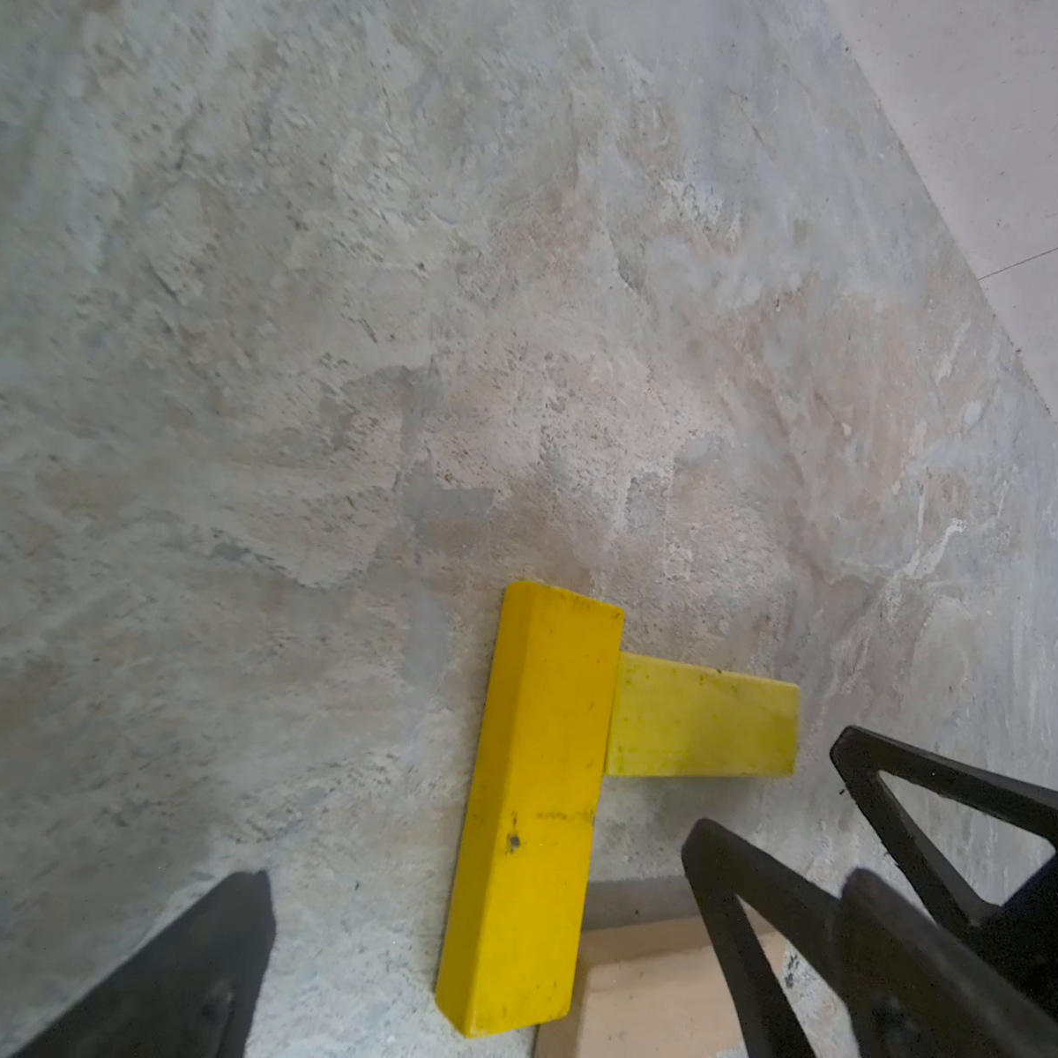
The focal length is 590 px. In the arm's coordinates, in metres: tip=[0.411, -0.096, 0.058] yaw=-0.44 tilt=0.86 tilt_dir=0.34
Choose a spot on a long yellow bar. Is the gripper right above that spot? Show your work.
Long yellow bar: pixel (525, 853)
Where the gripper would land: (422, 819)
Error right in the image ≈ 0.017 m
Error up in the image ≈ -0.006 m
Image right, in the arm's axes = (cos(yaw), sin(yaw)) = (cos(-0.44), sin(-0.44)) = (0.905, -0.426)
Image up, in the arm's axes = (-sin(yaw), cos(yaw)) = (0.426, 0.905)
Move = error right · image right + error up · image up = 0.017 · (0.905, -0.426) + (-0.006) · (0.426, 0.905) = (0.013, -0.013) m
Goal = tip + move = (0.411, -0.096) + (0.013, -0.013) = (0.424, -0.109) m
Distance to move = √(0.013² + (-0.013)²) = 0.018 m
Lined up (within 0.02 m)? 0.018 < 0.02, so yes
